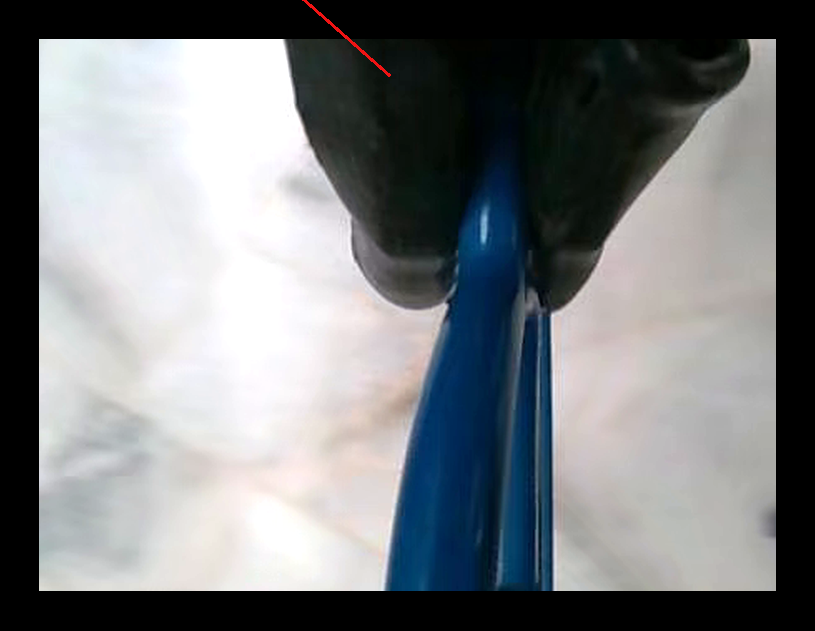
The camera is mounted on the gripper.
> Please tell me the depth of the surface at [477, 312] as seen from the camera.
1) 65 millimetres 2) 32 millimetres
1) 65 millimetres
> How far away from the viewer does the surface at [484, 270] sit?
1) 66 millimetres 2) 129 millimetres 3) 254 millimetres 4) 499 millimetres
1) 66 millimetres
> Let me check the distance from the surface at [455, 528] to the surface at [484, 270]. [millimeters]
25 millimetres
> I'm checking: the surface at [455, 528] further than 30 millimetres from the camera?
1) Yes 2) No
1) Yes
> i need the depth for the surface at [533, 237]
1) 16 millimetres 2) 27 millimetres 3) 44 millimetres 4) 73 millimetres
4) 73 millimetres
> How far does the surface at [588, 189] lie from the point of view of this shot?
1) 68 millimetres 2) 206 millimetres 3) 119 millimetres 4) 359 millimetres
1) 68 millimetres
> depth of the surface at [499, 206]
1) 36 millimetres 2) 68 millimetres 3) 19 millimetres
2) 68 millimetres
